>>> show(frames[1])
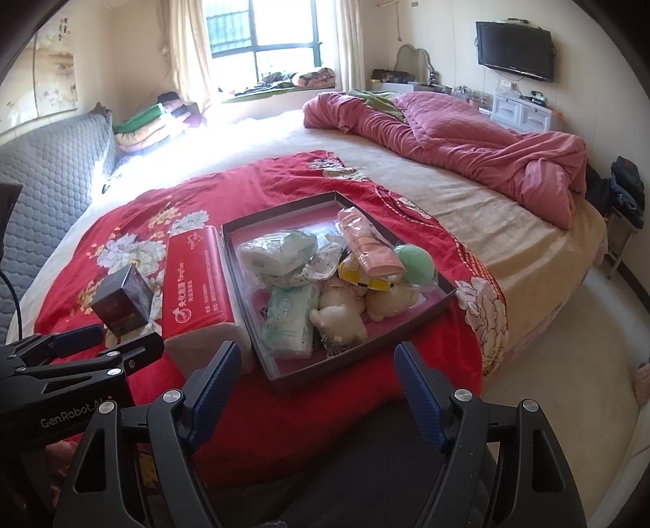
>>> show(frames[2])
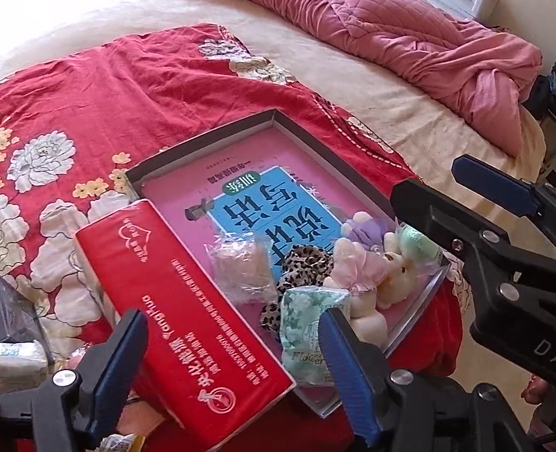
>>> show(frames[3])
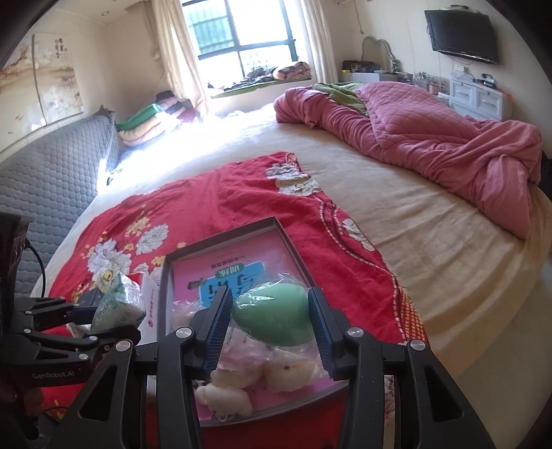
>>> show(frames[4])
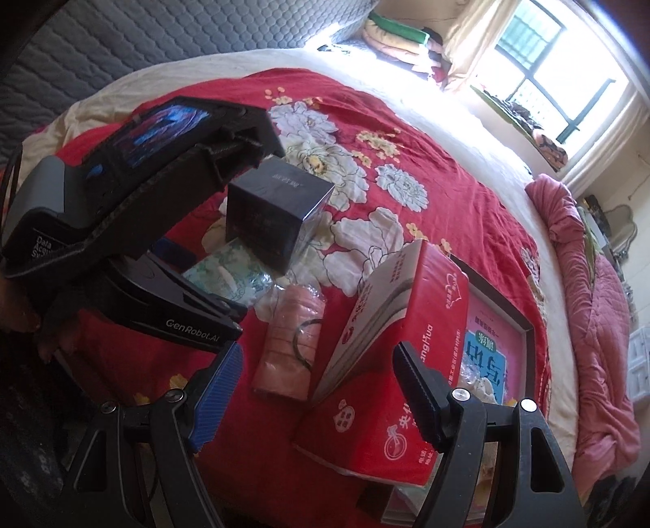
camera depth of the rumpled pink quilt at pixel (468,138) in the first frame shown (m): 0.59
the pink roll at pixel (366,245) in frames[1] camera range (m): 0.23
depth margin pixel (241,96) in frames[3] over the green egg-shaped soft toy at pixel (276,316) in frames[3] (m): 2.24
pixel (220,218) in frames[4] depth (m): 0.24
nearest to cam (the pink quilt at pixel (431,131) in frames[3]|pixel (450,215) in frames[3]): pixel (450,215) in frames[3]
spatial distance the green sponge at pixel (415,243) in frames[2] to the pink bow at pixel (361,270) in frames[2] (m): 0.07
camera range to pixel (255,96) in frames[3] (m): 2.38
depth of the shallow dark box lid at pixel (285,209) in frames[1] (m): 0.43
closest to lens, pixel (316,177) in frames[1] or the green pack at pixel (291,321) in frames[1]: green pack at pixel (291,321) in frames[1]
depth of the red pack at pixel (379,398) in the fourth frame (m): 0.12
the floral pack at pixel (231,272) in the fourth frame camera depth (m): 0.19
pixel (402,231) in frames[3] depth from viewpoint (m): 0.33
